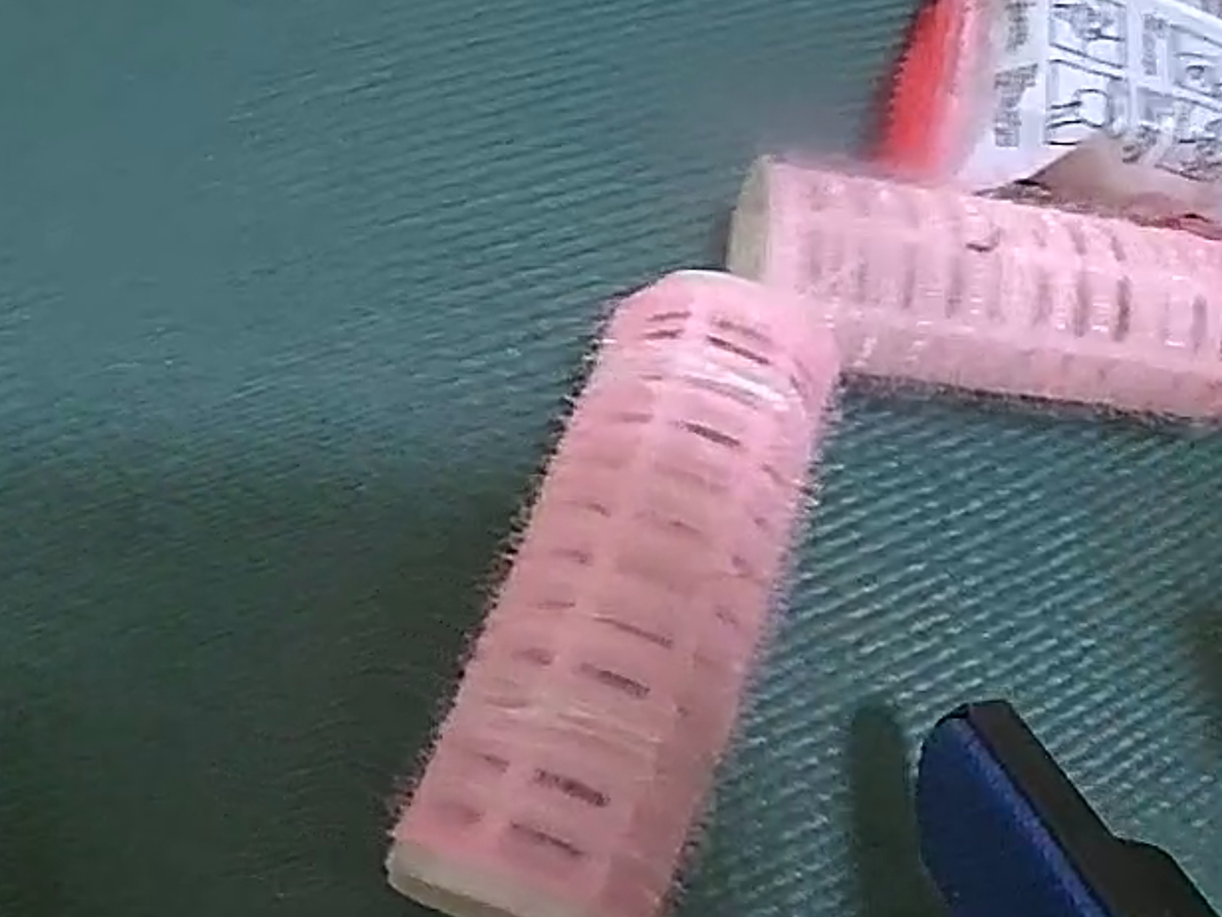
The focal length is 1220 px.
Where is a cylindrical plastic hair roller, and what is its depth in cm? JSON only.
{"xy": [558, 804], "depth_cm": 10.6}
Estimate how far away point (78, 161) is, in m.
0.169
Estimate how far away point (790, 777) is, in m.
0.126
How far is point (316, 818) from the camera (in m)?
0.125
